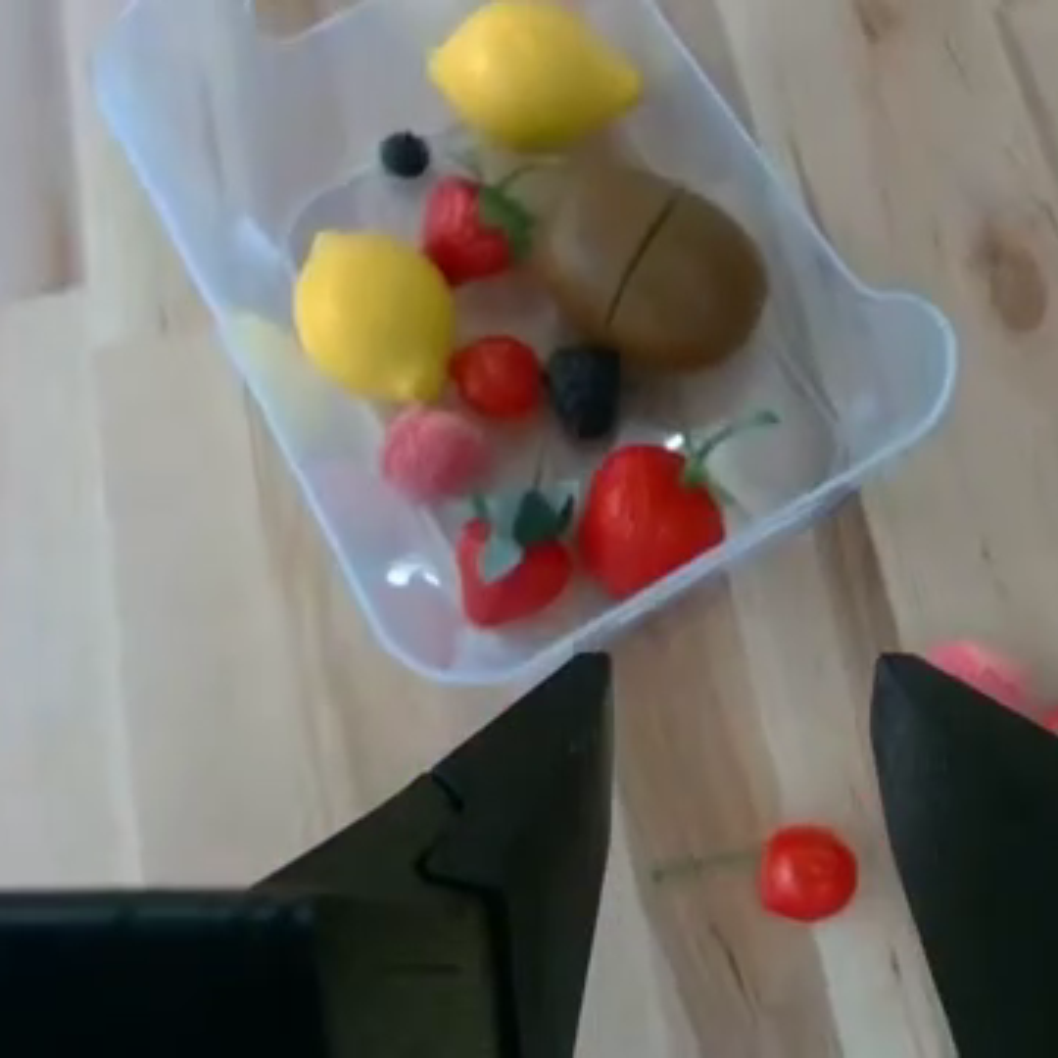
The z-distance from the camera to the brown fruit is 10 inches.
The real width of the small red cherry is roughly 1 inch.
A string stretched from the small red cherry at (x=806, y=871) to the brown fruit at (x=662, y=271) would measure 6 inches.
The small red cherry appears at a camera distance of 9 inches.
